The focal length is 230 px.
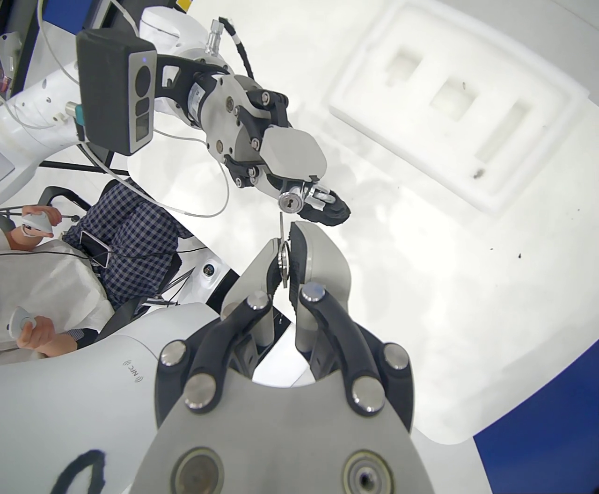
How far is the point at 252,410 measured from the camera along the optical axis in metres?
0.054

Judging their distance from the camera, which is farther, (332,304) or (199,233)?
(199,233)

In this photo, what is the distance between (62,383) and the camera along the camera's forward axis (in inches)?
9.61

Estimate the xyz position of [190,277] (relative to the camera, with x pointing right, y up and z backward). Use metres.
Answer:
(-0.410, -0.155, -0.881)

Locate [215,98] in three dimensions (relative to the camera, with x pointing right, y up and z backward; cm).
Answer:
(-6.9, 12.2, -19.1)

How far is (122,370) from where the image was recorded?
1.002 ft

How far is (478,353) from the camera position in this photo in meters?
0.368

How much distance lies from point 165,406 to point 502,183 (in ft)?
1.417

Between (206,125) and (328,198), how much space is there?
0.136 meters

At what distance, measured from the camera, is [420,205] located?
371 mm

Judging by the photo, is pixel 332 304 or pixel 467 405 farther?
pixel 467 405

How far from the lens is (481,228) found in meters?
0.346

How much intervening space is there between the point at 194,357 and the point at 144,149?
64.3 centimetres

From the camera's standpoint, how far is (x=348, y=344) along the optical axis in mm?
68

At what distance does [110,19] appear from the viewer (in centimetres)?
79.9

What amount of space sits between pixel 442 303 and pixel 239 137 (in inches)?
16.24

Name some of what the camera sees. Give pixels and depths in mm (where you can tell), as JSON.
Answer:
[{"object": "key", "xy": [282, 234]}, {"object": "keyhole", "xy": [289, 202], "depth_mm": 161}]

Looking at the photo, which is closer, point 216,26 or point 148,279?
point 216,26
